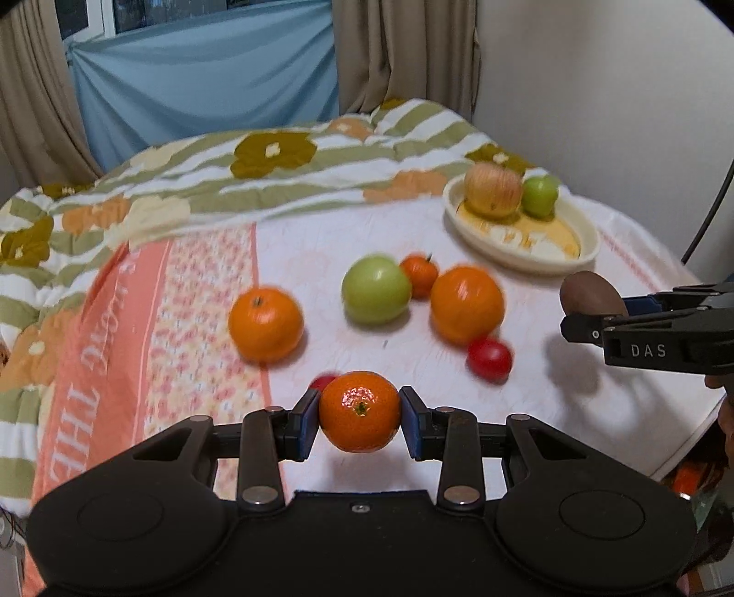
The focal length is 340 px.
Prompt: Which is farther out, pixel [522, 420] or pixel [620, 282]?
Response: pixel [620, 282]

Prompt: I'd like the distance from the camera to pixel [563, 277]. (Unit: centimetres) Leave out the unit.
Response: 32.2

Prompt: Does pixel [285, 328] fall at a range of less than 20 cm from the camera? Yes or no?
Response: No.

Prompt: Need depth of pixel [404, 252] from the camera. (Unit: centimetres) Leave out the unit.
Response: 34.6

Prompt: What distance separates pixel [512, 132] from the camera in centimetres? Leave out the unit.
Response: 116.7

